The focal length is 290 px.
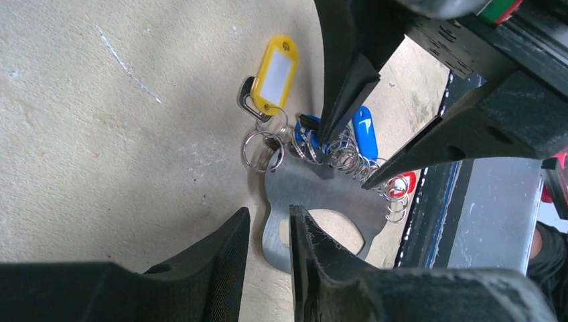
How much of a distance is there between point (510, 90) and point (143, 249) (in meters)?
0.149

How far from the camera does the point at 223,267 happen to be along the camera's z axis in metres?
0.079

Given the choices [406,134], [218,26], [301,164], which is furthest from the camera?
[406,134]

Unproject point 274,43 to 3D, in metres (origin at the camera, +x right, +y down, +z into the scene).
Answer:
(-0.008, -0.069, 0.167)

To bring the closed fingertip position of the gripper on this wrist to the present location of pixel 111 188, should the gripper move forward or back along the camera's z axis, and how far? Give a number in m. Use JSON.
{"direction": "back", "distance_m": 0.026}

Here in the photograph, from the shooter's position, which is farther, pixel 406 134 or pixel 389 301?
pixel 406 134

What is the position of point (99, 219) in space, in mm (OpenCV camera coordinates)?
(-80, 24, 120)

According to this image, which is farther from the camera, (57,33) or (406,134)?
(406,134)

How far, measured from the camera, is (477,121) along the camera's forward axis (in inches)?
3.25

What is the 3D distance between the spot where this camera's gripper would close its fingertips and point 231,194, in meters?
0.027

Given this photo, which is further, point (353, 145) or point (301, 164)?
point (353, 145)

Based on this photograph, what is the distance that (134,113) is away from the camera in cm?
12.6

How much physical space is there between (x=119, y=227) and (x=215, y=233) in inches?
2.05

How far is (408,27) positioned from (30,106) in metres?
0.157

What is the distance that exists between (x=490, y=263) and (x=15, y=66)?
0.594m

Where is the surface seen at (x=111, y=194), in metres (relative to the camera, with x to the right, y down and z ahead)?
(-0.076, 0.013, 0.122)

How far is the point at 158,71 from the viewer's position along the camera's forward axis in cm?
13.0

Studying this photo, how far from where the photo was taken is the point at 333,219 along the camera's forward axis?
218mm

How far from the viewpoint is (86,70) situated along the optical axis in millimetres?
113

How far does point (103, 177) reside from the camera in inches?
4.72

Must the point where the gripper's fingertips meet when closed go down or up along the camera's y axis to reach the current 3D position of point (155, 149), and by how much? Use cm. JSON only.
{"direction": "up", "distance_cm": 3.0}

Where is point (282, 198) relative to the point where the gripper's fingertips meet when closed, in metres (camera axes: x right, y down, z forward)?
(0.004, -0.002, 0.034)

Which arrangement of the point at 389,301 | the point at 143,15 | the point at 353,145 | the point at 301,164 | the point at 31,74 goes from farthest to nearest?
the point at 353,145, the point at 301,164, the point at 143,15, the point at 31,74, the point at 389,301

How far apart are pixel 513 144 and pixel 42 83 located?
15.6cm

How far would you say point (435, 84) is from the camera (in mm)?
306

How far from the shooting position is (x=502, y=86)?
70 millimetres
